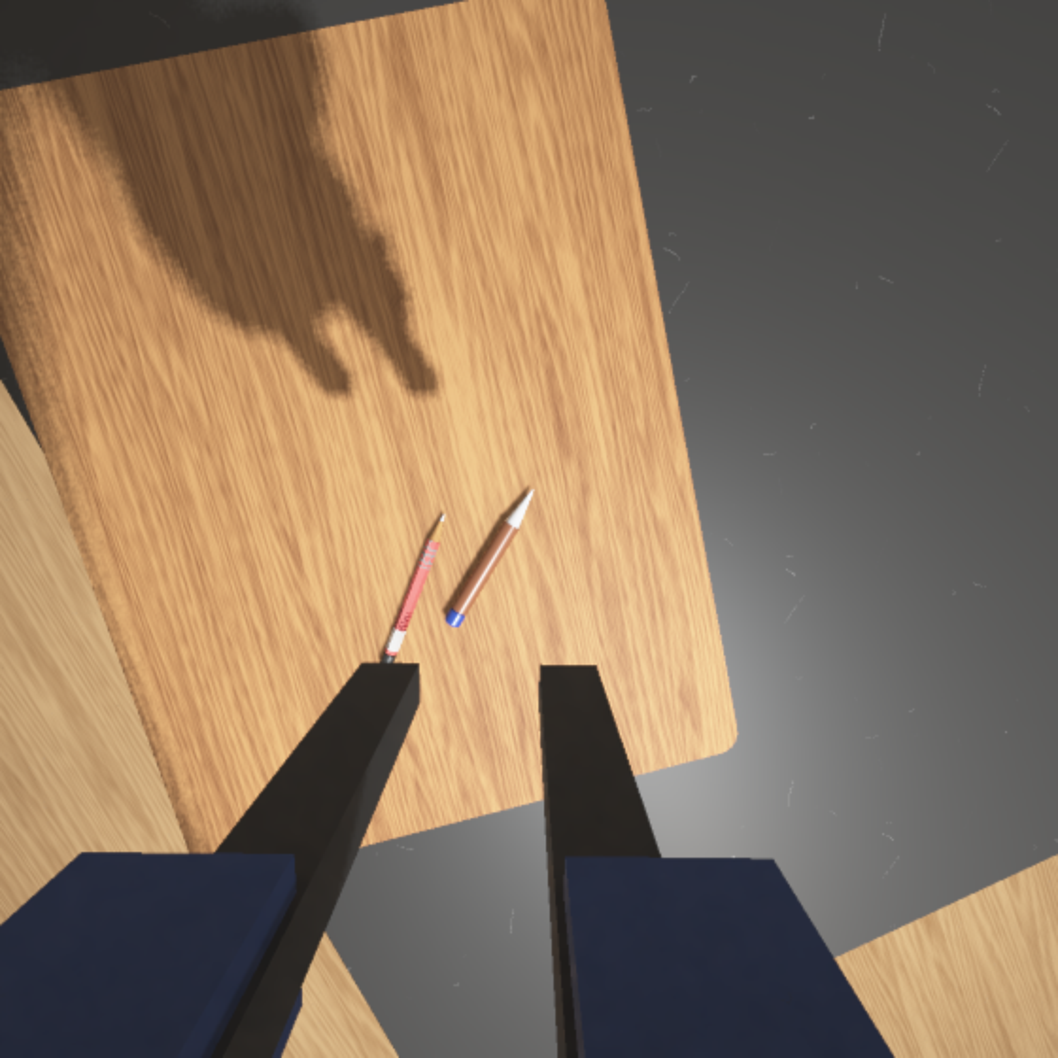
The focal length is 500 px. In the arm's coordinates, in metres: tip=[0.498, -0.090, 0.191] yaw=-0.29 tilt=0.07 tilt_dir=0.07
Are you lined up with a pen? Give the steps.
Pen: at (486, 565)
Spot straight below the gripper: (487, 557)
Offset right in the image ≈ 0.000 m
Offset up in the image ≈ -0.004 m
Image right, in the arm's axes = (cos(yaw), sin(yaw)) = (cos(-0.29), sin(-0.29)) = (0.958, -0.286)
Image up, in the arm's axes = (-sin(yaw), cos(yaw)) = (0.286, 0.958)
Move = offset right * image right + offset up * image up = 0.000 * (0.958, -0.286) + (-0.004) * (0.286, 0.958) = (-0.001, -0.004) m
Goal = tip + move = (0.498, -0.090) + (-0.001, -0.004) = (0.497, -0.094) m
Length of the move = sqrt((-0.001)^2 + (-0.004)^2) = 0.004 m
Lined up (within 0.02 m)? 0.004 < 0.02, so yes
